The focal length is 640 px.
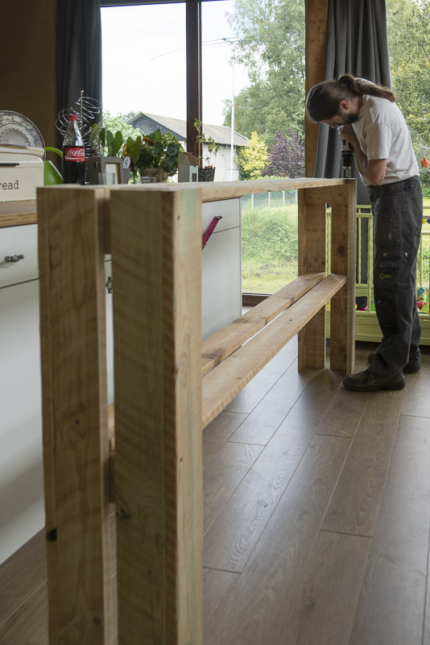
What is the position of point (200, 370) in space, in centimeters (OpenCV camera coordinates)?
(-3, 9, 115)

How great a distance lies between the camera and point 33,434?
67.2 inches

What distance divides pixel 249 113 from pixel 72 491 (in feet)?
13.8

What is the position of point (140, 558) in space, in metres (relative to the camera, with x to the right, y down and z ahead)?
(-0.13, 0.42, 1.13)

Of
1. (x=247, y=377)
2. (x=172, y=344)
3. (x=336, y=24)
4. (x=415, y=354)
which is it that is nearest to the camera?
(x=172, y=344)

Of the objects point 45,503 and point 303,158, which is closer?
point 45,503

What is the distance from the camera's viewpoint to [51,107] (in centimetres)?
492

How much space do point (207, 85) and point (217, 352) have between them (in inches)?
145

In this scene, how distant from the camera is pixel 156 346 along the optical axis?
1062mm

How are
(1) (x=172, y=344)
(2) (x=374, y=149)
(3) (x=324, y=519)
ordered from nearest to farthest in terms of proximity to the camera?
1. (1) (x=172, y=344)
2. (3) (x=324, y=519)
3. (2) (x=374, y=149)

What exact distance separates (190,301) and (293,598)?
2.68ft

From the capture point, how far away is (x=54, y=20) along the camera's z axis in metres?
4.83

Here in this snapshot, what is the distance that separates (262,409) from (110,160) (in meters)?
1.20

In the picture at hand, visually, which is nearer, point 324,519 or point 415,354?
point 324,519

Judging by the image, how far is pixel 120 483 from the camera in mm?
1134

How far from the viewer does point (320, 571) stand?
159cm

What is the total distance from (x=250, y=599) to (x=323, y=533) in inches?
14.2

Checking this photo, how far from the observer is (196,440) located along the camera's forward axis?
116cm

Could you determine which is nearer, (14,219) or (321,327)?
(14,219)

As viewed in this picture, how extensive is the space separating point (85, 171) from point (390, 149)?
130 cm

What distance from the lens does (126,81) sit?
5.02 meters

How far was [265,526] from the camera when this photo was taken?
5.93 feet

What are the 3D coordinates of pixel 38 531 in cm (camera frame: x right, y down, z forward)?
(-49, 58, 178)
